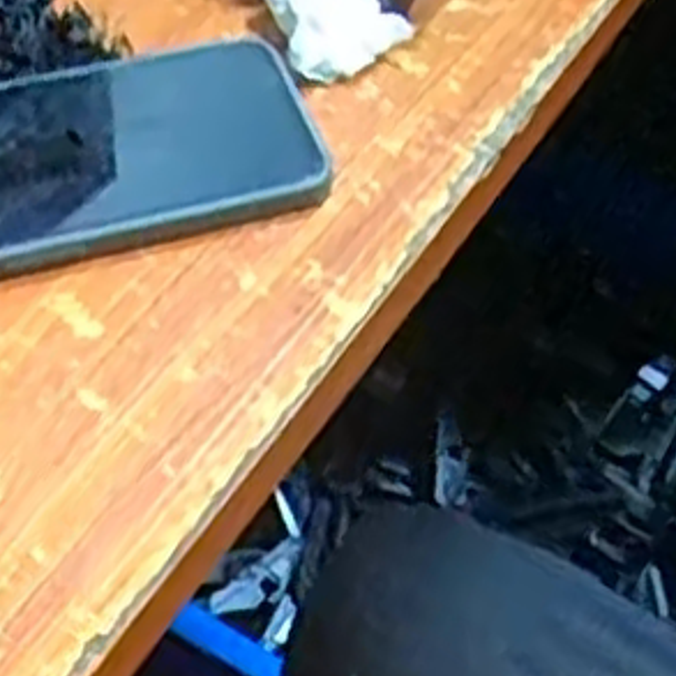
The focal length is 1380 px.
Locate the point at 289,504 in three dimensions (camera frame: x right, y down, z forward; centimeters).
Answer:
(-3.0, 10.1, 84.9)

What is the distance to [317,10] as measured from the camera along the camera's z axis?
0.480 metres

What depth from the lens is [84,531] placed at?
1.217 ft

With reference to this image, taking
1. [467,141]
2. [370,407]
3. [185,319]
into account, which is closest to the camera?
[185,319]

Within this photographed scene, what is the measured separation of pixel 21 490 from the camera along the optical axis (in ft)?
1.239

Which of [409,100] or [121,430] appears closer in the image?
[121,430]

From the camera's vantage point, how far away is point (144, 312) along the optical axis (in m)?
0.416

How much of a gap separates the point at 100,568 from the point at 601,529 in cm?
47.8

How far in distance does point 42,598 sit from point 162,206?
0.134m

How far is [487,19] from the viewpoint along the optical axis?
0.511 meters

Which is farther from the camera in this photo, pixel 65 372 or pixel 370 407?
pixel 370 407

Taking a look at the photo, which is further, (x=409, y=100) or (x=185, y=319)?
(x=409, y=100)

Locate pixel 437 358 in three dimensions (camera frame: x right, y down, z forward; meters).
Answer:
(0.060, 0.012, 0.842)

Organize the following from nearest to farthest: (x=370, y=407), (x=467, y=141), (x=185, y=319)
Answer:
(x=185, y=319) < (x=467, y=141) < (x=370, y=407)

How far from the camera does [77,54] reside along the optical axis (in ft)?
1.588

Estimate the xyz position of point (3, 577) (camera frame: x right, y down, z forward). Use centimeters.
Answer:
(-8.6, 6.2, 36.2)

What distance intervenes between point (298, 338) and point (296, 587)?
429 millimetres

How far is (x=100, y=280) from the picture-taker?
42.2cm

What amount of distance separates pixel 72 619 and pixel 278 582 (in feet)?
1.525

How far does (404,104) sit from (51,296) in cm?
14.3

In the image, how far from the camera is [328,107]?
476 millimetres

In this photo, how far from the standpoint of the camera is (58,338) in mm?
409
